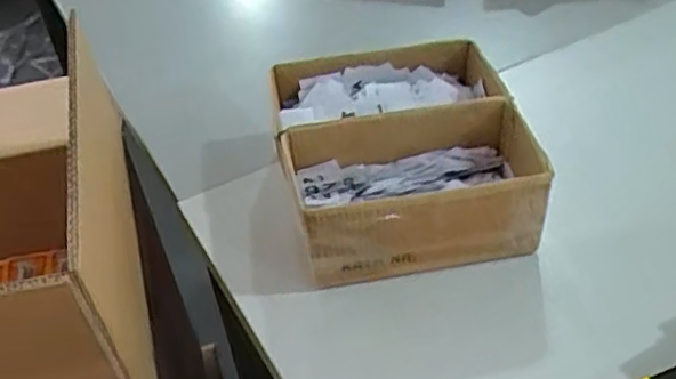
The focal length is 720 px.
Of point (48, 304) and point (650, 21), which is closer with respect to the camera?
point (48, 304)

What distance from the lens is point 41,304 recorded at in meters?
0.384

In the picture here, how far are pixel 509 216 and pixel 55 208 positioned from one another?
41.1cm

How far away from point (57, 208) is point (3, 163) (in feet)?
0.194

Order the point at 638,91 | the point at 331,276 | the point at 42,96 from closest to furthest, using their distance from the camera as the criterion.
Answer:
the point at 331,276 < the point at 638,91 < the point at 42,96

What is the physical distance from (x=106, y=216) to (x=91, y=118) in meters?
0.168

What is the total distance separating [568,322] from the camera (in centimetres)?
46.2

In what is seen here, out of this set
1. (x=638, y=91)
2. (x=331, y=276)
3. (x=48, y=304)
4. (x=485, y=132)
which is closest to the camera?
(x=48, y=304)

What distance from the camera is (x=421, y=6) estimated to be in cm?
74.4

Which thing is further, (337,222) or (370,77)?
(370,77)

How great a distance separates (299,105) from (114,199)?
29.4cm

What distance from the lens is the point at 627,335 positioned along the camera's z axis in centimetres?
45.3

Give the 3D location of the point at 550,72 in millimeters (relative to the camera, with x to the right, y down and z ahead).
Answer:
(194, -107, 658)

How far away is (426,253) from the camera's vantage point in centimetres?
48.6

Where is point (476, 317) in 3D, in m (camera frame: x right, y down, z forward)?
(0.089, 0.083, 0.465)

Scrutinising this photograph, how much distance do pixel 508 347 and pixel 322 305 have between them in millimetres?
124

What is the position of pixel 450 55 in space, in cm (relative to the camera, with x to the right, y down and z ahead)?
(9.0, -10.7, 57.6)

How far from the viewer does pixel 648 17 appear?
72.3cm

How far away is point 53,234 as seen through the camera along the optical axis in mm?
668

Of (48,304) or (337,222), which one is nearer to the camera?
(48,304)

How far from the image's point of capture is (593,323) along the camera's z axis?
0.461 m

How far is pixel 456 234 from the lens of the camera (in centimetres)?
47.6

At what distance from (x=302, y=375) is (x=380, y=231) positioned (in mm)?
104
